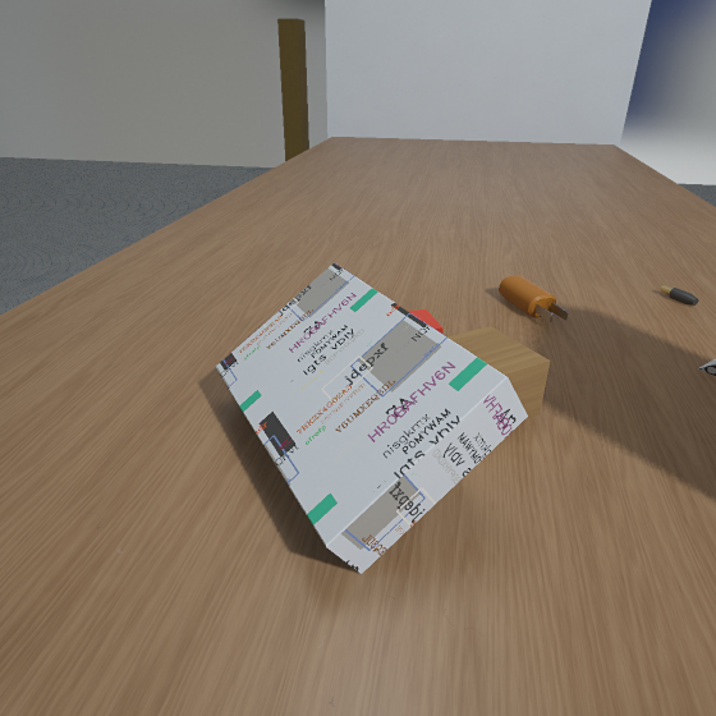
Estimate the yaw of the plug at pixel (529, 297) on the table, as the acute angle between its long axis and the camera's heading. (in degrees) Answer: 17 deg.
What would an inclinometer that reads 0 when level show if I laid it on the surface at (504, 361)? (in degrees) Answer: 0 deg.
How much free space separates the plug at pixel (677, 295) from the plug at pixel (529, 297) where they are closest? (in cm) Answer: 10.7 cm.
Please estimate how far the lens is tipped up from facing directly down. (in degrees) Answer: 61 deg.
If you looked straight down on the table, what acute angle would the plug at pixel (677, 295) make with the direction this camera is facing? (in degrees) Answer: 23 deg.
